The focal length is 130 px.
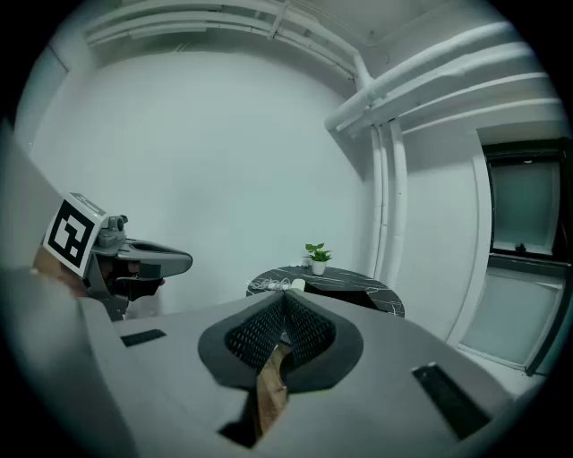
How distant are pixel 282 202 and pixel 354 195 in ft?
2.483

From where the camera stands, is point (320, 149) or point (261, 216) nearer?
point (261, 216)

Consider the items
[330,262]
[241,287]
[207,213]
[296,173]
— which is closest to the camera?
[207,213]

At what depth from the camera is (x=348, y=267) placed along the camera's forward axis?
1.246 metres

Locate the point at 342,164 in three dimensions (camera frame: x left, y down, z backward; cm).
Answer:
(-51.8, -59.5, -114.1)

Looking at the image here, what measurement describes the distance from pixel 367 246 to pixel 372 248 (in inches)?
9.78

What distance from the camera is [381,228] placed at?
0.907 m

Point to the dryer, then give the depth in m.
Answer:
(295, 284), 0.581 m

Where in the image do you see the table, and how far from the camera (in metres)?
(359,284), 0.702 metres

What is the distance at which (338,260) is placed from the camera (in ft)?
3.920

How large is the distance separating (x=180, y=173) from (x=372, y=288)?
1.311 metres

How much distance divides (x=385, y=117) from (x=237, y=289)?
170.3cm

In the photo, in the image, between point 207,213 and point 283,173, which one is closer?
point 207,213

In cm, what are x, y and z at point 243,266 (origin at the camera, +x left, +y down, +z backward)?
(28.9, 25.8, -87.1)

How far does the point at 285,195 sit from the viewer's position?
0.953 meters

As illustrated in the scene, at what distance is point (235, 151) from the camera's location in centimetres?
78.8

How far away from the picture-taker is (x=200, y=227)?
757 millimetres

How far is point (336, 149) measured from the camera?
1.106 m

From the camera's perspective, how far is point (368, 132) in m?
1.050
